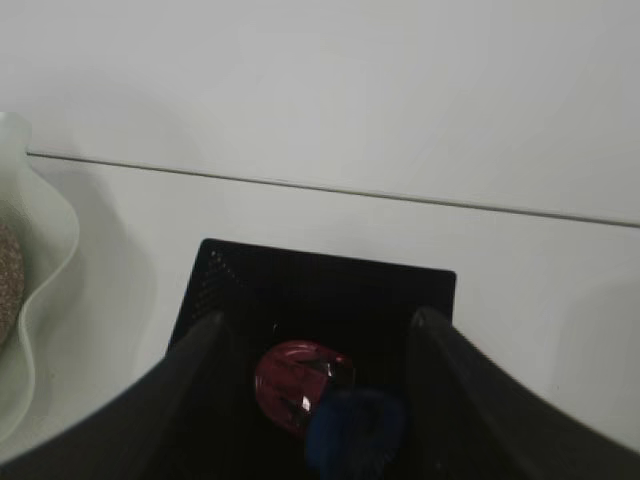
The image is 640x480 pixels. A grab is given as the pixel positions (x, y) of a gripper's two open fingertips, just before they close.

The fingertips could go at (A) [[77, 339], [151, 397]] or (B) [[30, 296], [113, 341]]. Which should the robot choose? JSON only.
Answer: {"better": "B", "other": "finger_hits_object"}

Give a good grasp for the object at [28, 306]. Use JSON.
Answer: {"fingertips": [[40, 312], [94, 335]]}

